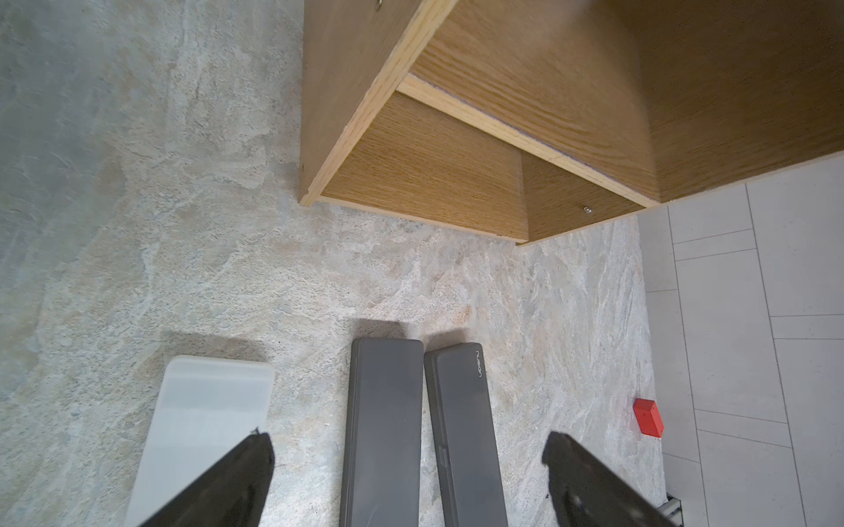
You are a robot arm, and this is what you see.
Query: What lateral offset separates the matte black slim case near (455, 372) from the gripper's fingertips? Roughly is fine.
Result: Roughly 4 centimeters to the right for the matte black slim case near (455, 372).
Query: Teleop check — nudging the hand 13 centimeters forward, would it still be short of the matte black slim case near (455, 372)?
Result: Yes.
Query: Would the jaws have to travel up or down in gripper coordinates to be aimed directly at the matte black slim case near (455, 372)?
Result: For pointing at the matte black slim case near (455, 372), the required vertical shift in the tool frame is down.
